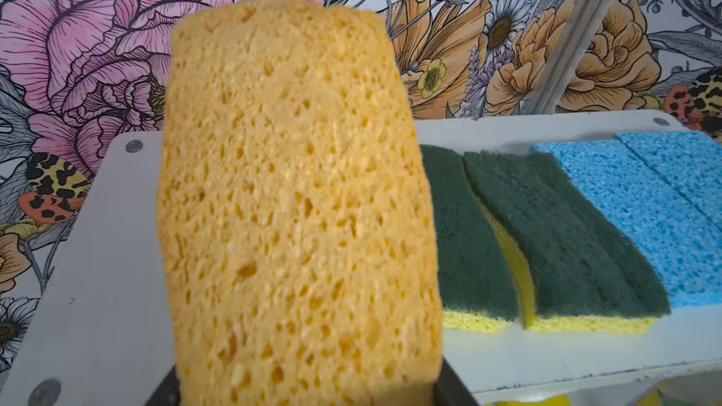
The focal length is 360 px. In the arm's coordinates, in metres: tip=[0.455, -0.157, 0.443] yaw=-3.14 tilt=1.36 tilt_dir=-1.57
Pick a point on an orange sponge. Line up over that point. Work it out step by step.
Orange sponge: at (294, 208)
Going straight down, the gripper lands at: (308, 363)
Error right in the picture: about -0.003 m
Error up in the picture: about 0.005 m
Picture right, in the arm's axes = (cos(yaw), sin(yaw)) = (cos(-3.14), sin(-3.14)) = (-1.000, -0.002)
Picture up, in the arm's axes = (-sin(yaw), cos(yaw)) = (0.002, -1.000)
Move = error right * picture right + error up * picture up = -0.003 * (-1.000, -0.002) + 0.005 * (0.002, -1.000) = (0.003, -0.005) m
Target = tip + move = (0.455, -0.157) + (0.003, -0.005) = (0.458, -0.162) m
Length of the move = sqrt(0.003^2 + (-0.005)^2) = 0.006 m
Lined up before moving (within 0.02 m)? 0.006 < 0.02, so yes
